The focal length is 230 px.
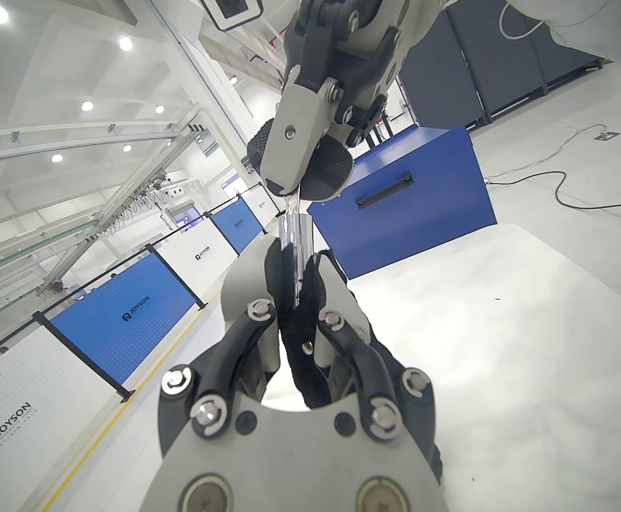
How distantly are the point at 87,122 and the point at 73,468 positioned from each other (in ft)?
16.28

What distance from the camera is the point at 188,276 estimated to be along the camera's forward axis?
357.3 centimetres

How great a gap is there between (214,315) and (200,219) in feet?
7.08

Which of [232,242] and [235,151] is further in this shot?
[235,151]

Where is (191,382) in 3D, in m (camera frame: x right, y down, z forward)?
(-0.031, 0.036, 0.067)

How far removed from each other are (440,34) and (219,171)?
215.02 inches

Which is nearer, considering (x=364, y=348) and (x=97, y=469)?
(x=364, y=348)

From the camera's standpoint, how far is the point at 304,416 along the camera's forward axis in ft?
0.20

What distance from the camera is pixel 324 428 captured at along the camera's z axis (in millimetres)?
58

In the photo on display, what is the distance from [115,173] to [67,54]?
2902 mm

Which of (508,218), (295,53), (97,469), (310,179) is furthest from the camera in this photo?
(97,469)

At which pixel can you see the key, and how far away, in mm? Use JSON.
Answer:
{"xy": [294, 203], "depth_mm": 130}

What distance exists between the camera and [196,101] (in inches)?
179.67

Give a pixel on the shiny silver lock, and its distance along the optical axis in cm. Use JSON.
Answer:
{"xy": [296, 232], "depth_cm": 12.4}

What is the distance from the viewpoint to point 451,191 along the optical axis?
1.739 feet

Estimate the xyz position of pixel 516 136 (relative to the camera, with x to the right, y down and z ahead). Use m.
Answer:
(2.337, -1.319, 2.293)

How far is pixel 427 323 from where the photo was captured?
1.251 ft

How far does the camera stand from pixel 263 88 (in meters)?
6.02

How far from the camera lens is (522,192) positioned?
1525 millimetres
